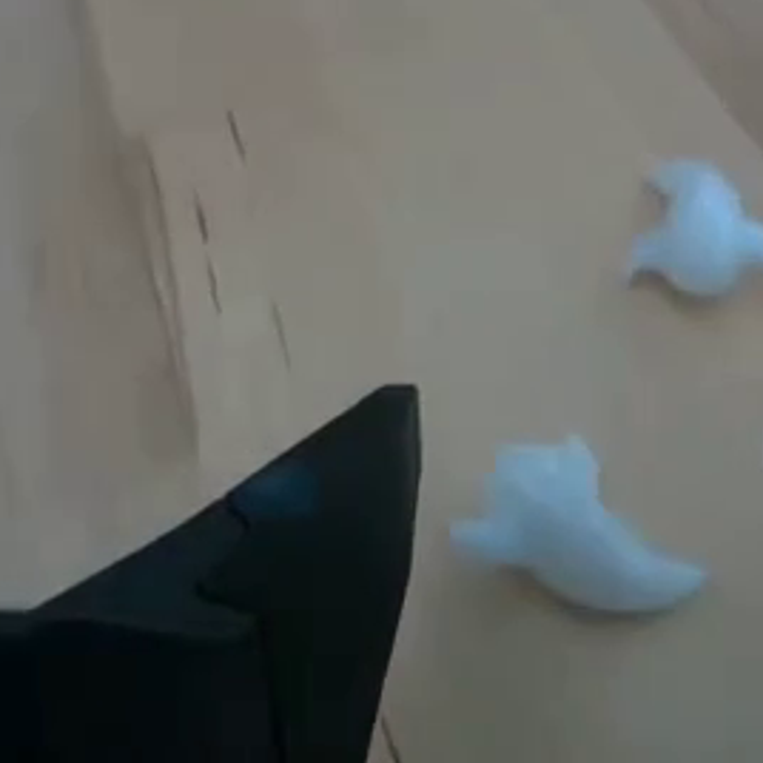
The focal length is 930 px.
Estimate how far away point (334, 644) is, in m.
0.073
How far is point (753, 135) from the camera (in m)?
0.178
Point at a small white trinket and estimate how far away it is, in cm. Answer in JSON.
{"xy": [548, 530], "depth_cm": 13.1}
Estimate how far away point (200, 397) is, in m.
0.144
